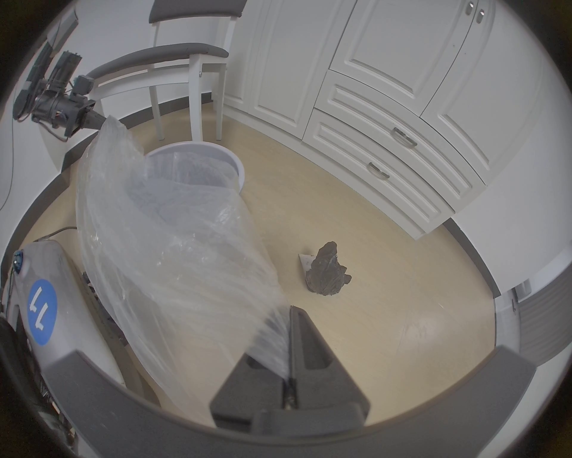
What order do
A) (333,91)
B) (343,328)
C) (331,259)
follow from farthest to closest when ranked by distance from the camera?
(333,91) > (343,328) > (331,259)

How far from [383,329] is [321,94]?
36.06 inches

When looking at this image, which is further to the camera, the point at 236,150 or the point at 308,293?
the point at 236,150

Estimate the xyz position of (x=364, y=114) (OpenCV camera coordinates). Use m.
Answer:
(0.309, -0.457, 0.486)

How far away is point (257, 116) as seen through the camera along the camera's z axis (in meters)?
0.775

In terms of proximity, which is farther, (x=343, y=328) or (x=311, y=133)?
(x=311, y=133)

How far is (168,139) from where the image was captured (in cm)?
62.3

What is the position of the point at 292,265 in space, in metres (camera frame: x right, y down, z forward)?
(0.018, 0.105, 0.443)

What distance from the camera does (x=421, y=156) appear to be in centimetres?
44.8

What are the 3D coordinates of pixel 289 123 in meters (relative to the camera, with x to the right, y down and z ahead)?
(0.015, -0.545, 0.703)

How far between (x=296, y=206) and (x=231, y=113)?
85.2cm

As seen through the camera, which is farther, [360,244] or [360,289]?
[360,244]

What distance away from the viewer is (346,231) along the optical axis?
1.875 feet

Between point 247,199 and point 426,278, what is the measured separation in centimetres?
87.3

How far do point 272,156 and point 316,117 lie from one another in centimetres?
28.1

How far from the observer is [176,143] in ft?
0.845

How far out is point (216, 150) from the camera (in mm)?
282

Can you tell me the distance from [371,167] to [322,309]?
2.012 feet

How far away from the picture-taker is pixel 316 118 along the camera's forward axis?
61.3cm

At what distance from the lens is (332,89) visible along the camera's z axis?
0.485 m

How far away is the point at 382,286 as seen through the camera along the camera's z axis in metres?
0.478

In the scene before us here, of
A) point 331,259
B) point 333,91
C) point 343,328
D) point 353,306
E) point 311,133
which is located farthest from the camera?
point 311,133

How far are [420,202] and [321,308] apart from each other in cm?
62.4
